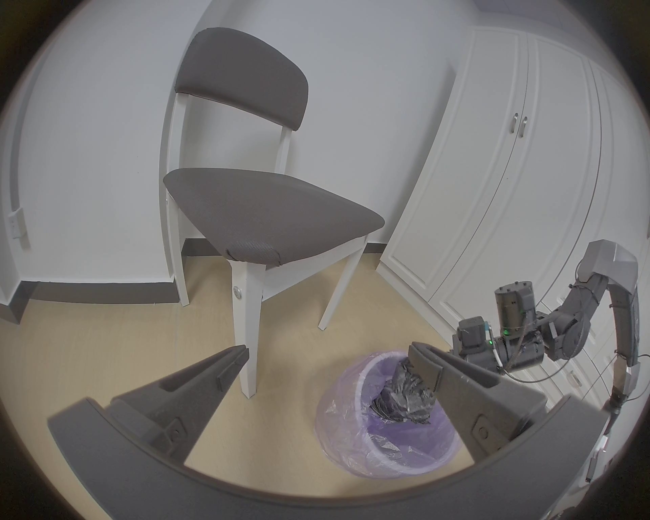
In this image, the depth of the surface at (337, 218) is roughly 0.263 meters.
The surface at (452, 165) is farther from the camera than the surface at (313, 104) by 0.092 meters.
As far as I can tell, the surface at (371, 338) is 0.642 meters from the camera.
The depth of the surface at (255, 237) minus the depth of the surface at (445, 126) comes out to -0.507 meters.
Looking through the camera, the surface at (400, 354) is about 0.322 meters away.
